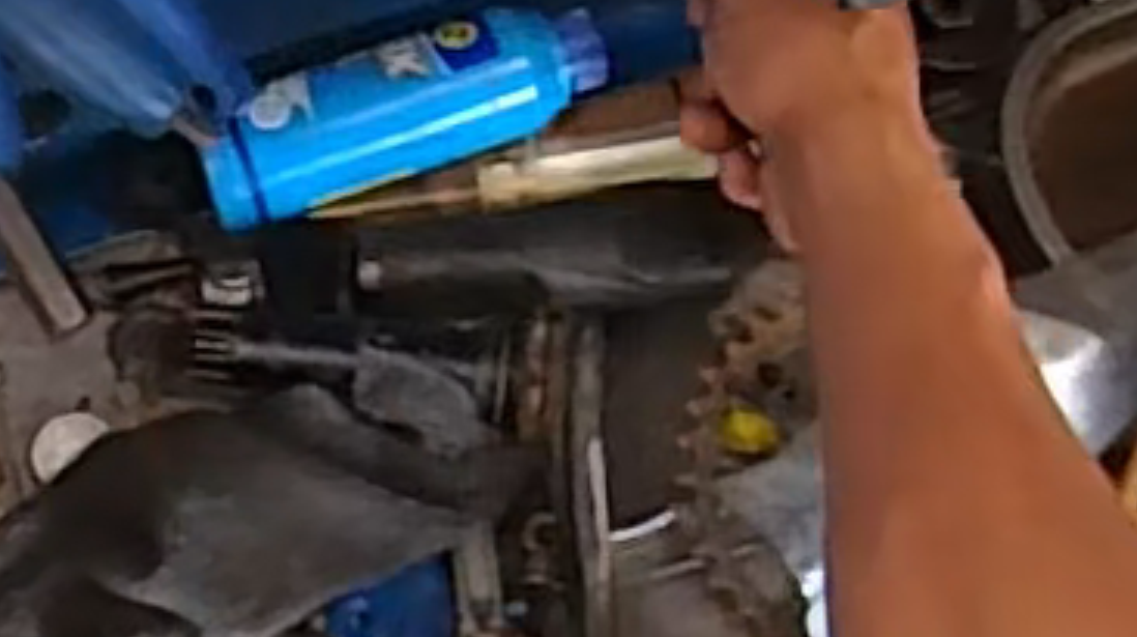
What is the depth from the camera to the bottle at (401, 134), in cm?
66.1
